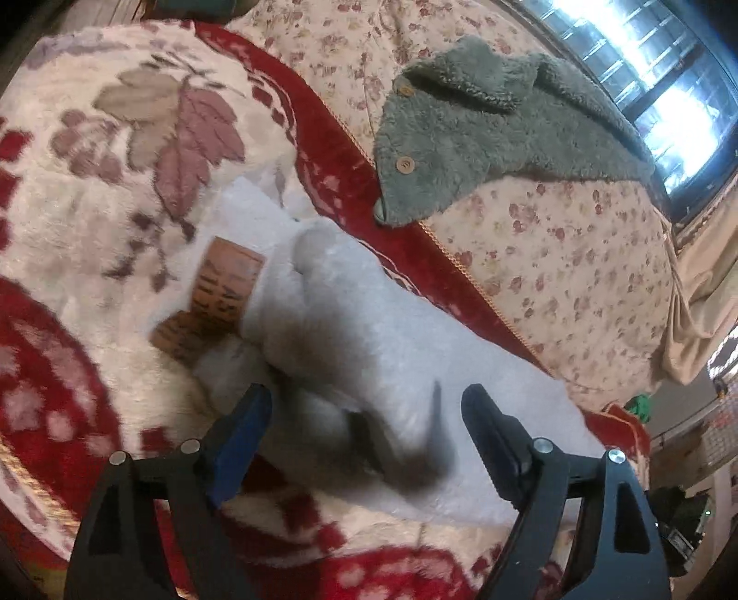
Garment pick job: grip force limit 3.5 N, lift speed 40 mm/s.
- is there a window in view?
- Yes, there's a bright window at the top right.
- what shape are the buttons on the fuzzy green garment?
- The buttons are round.
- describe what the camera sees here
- A crumpled light grey cloth item with brown patches lies on a red and cream leaf-patterned blanket between two dark gripper fingers, with a fuzzy grey-green garment on floral fabric behind it and a bright window at the top right.
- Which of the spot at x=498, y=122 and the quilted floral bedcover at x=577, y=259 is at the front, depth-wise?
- the spot at x=498, y=122
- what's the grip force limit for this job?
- 3.5 N
